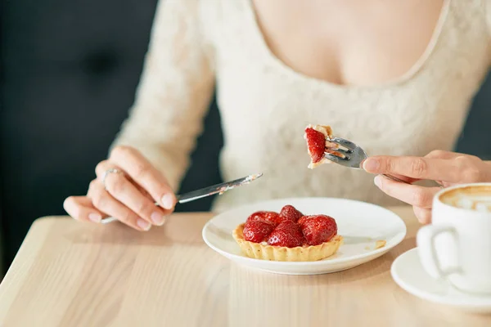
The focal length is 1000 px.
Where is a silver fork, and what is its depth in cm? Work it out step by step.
Pixel: (351, 155)
Edges: (326, 140), (409, 183)
Apparent size = √((409 - 326)² + (183 - 140)²) = 93 px
Actual size ≈ 8.9 cm
Depth = focal length × actual size / apparent size = 1000 × 8.9 / 93 = 95.7 cm
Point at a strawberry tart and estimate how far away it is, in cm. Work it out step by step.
Pixel: (288, 235)
Edges: (232, 235), (342, 237)
Apparent size = √((342 - 232)² + (237 - 235)²) = 110 px
Actual size ≈ 10.2 cm
Depth = focal length × actual size / apparent size = 1000 × 10.2 / 110 = 92.7 cm
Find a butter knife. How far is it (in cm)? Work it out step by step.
Pixel: (205, 191)
Edges: (101, 221), (261, 175)
Apparent size = √((261 - 101)² + (221 - 175)²) = 166 px
Actual size ≈ 17.1 cm
Depth = focal length × actual size / apparent size = 1000 × 17.1 / 166 = 103.0 cm
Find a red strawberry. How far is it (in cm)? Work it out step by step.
Pixel: (286, 235)
Edges: (268, 238), (302, 234)
Apparent size = √((302 - 268)² + (238 - 234)²) = 34 px
Actual size ≈ 3.2 cm
Depth = focal length × actual size / apparent size = 1000 × 3.2 / 34 = 94.1 cm
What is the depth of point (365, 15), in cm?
128.1
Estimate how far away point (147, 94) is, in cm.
135.9
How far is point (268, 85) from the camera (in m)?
1.282
